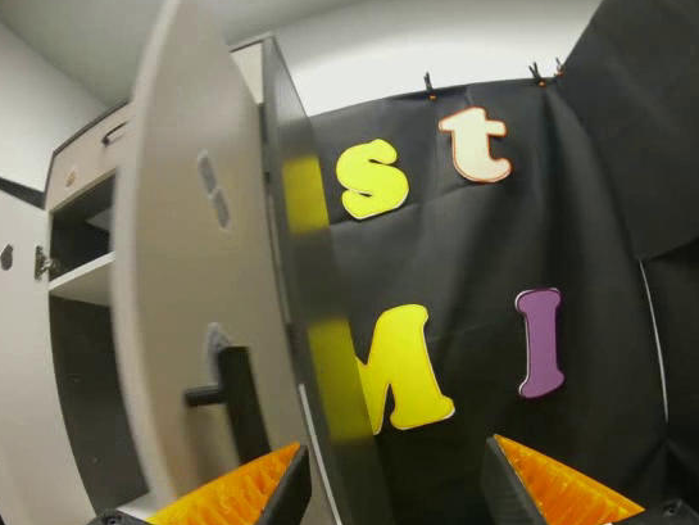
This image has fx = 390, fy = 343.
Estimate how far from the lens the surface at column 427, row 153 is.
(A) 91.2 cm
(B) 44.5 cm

A

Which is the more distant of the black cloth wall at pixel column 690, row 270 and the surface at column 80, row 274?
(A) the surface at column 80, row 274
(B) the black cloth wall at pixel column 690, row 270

B

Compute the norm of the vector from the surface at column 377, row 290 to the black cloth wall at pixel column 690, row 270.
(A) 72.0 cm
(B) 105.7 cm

A

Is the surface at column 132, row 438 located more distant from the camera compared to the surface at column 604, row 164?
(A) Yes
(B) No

B

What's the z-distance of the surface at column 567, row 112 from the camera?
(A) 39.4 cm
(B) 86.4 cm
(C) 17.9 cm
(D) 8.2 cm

B

